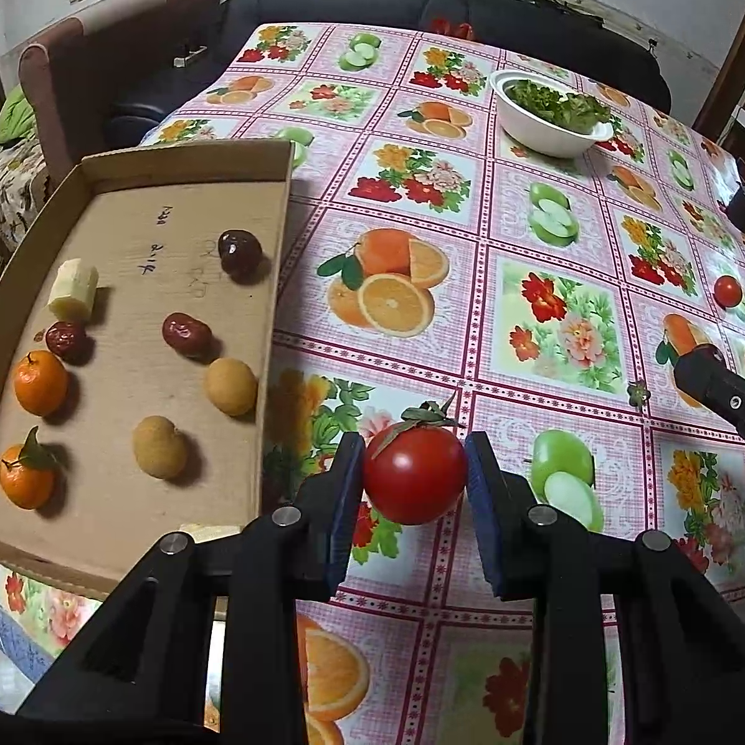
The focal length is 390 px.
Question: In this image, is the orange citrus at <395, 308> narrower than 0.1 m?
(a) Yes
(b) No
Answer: (a) Yes

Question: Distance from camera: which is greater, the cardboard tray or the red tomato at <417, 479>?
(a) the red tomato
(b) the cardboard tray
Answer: (b) the cardboard tray

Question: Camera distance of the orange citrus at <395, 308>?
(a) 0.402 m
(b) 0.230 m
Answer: (b) 0.230 m

